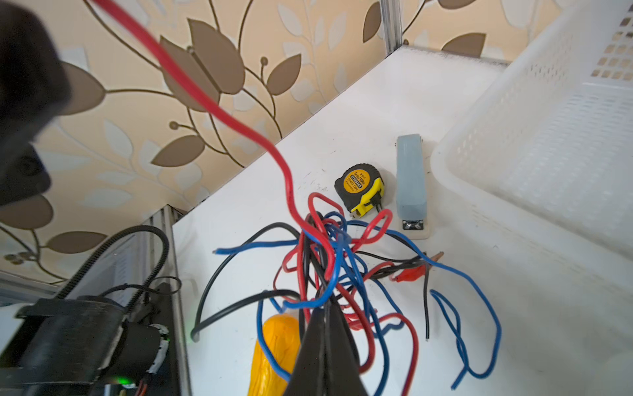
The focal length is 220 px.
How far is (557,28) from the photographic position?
10.53 inches

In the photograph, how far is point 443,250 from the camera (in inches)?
10.73

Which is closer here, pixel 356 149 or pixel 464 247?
pixel 464 247

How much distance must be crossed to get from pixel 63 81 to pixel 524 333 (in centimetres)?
68.5

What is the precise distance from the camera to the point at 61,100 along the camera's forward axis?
1.191 feet

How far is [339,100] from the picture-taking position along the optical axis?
1.781 feet

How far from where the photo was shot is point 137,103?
41.6cm

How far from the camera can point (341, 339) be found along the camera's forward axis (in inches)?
2.86

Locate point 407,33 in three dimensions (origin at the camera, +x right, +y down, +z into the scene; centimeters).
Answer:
(22.3, -39.7, 59.5)

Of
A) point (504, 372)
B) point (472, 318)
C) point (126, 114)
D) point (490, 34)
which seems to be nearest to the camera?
point (504, 372)

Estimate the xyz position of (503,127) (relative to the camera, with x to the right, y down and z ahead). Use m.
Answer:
(0.217, -0.074, 0.270)

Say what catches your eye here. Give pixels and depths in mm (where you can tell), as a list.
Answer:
- yellow tape measure (363, 186): 325 mm
- grey stapler (410, 178): 275 mm
- knot (329, 261)

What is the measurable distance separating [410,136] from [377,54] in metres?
0.43

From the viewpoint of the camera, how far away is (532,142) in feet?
1.00

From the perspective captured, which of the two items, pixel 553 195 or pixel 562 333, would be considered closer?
pixel 562 333

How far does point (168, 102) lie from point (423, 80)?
0.52 m

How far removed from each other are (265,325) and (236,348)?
0.08 meters

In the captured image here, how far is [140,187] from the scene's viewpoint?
1.605ft
